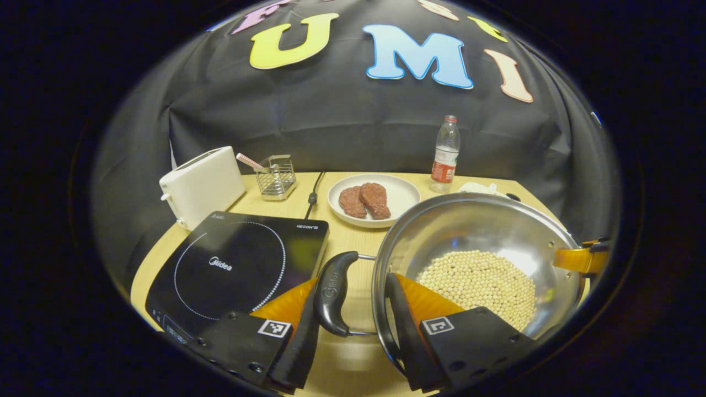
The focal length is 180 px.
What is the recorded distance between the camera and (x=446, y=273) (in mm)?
182

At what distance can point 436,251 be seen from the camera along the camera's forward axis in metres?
0.206

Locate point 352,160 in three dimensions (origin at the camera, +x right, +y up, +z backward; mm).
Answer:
(-2, 154, -577)

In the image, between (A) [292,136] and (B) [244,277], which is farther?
(A) [292,136]

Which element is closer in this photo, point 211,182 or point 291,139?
point 211,182

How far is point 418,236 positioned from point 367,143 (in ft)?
1.428

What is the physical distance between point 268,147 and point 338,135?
25.7cm

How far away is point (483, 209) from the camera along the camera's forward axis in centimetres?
20.2

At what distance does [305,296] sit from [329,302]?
1.8cm

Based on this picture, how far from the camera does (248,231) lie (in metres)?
0.260

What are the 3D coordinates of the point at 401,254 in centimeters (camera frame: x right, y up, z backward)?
(5.2, -6.6, -17.8)

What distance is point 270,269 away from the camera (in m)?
0.197

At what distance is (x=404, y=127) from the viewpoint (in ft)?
1.640

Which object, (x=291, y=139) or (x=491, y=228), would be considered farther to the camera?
(x=291, y=139)

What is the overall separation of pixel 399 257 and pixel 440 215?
0.261ft

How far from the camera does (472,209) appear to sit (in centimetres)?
20.5

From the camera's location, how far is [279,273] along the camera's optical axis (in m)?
0.193
